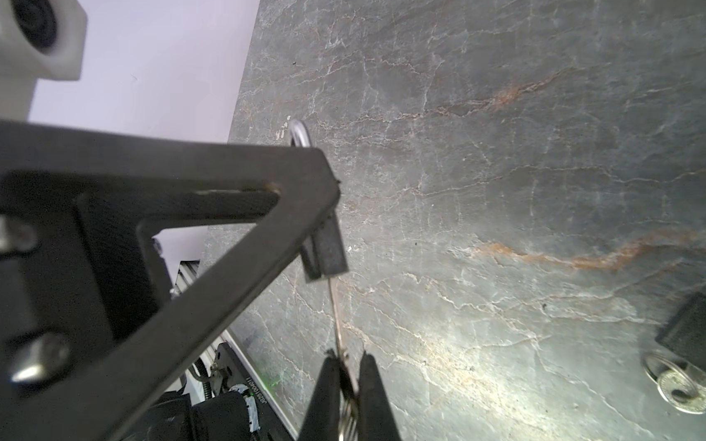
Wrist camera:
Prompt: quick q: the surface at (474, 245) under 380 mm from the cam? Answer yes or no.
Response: Yes

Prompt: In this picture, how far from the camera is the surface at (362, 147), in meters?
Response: About 0.276 m from the camera.

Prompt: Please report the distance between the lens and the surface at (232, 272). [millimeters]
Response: Its depth is about 61 mm.

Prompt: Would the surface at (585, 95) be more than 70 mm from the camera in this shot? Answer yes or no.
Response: Yes

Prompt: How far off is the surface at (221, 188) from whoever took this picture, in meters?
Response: I'd say 0.067 m.

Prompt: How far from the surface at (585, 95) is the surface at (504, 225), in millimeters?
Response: About 85 mm.

